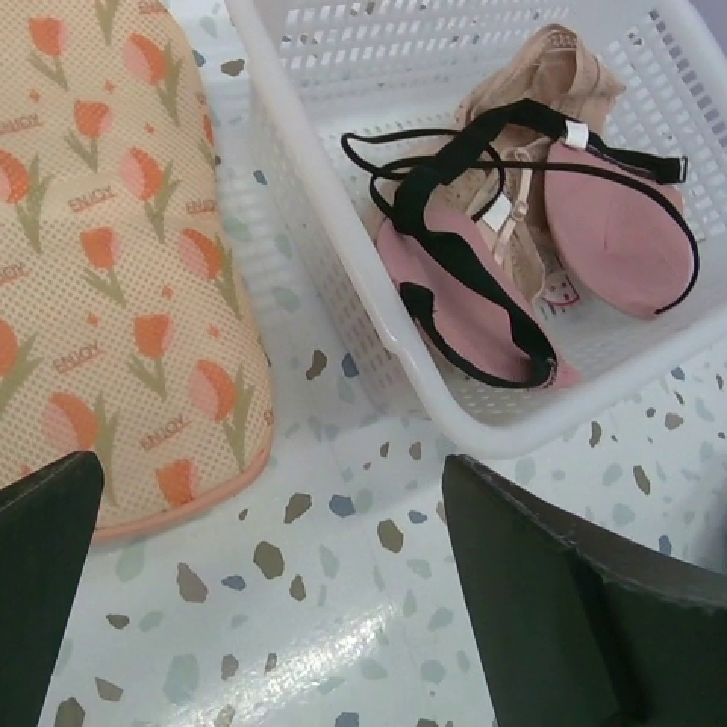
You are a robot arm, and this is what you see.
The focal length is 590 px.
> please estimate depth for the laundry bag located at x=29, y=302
Approx. 10.3 inches.
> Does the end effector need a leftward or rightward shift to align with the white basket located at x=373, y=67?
Right.
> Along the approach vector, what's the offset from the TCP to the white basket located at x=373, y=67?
Approx. 13.6 inches.
